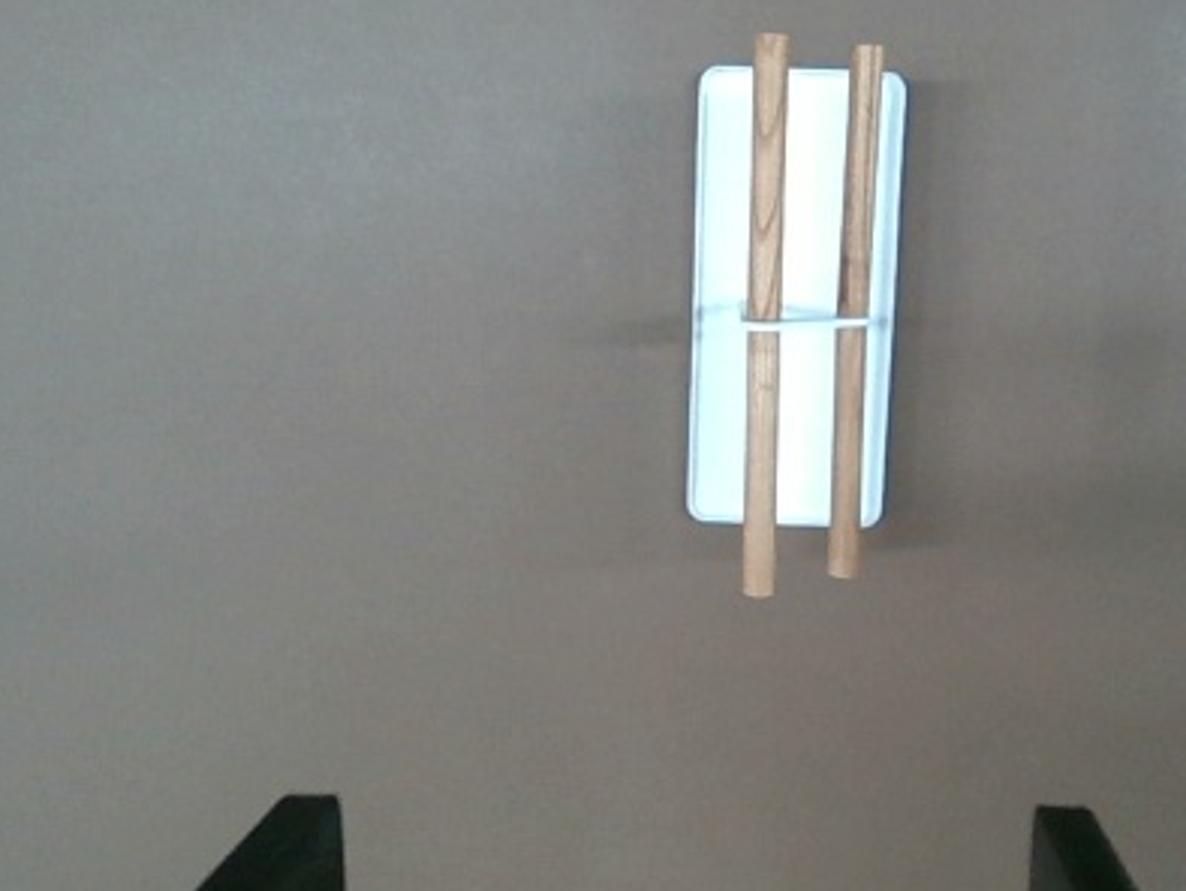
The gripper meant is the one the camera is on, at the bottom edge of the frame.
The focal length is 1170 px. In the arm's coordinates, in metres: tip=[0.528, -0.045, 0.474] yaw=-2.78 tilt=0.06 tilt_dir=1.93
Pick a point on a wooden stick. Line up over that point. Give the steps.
Wooden stick: at (868, 70)
Where the gripper would land: (743, 417)
Offset right in the image ≈ 0.059 m
Offset up in the image ≈ 0.164 m
Image right, in the arm's axes = (cos(yaw), sin(yaw)) = (cos(-2.78), sin(-2.78)) = (-0.935, -0.354)
Image up, in the arm's axes = (-sin(yaw), cos(yaw)) = (0.354, -0.935)
Move = offset right × image right + offset up × image up = 0.059 × (-0.935, -0.354) + 0.164 × (0.354, -0.935) = (0.003, -0.174) m
Target = tip + move = (0.528, -0.045) + (0.003, -0.174) = (0.531, -0.219) m
Distance to move = √(0.003² + (-0.174)²) = 0.174 m
Lined up before moving (within 0.02 m)? 0.174 ≥ 0.02, so no
